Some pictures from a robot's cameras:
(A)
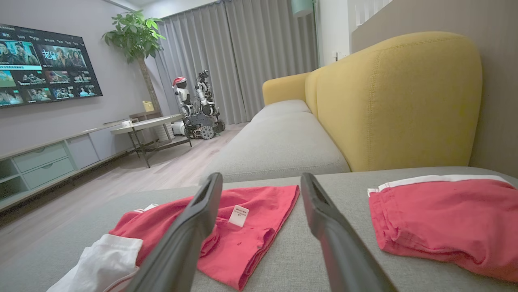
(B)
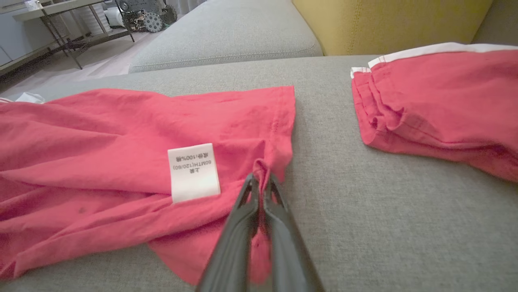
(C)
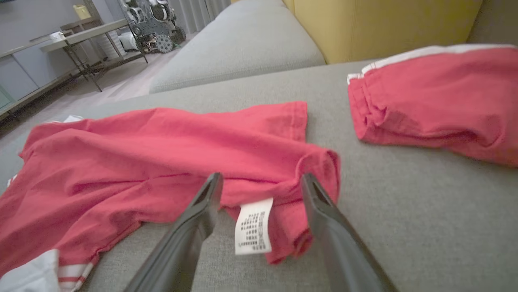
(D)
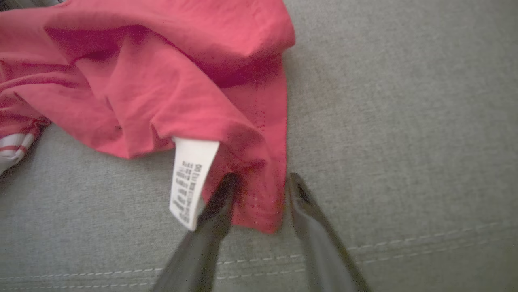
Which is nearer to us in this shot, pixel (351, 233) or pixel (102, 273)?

pixel (351, 233)

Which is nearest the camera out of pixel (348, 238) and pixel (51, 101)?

pixel (348, 238)

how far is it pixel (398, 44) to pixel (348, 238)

11 cm

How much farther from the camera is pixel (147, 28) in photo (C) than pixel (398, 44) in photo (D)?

235 cm

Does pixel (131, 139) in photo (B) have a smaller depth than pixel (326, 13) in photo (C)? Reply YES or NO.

YES

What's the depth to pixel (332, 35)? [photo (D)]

12 cm

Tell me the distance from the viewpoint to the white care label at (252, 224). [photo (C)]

11 cm

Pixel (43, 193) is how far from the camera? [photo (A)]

194 cm

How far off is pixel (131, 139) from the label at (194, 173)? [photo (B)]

10 cm

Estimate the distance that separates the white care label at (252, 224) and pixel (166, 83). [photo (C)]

61 cm

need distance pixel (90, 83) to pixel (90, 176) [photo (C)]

263 cm

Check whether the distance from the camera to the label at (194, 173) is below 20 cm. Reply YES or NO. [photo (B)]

YES

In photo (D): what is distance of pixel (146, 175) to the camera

12 cm

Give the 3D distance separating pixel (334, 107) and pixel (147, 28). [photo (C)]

315 cm

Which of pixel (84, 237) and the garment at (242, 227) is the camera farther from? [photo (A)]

pixel (84, 237)

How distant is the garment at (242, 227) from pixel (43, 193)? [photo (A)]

272 cm

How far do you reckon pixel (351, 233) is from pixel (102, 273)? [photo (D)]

14 cm

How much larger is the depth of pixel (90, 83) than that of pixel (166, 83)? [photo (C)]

147 cm

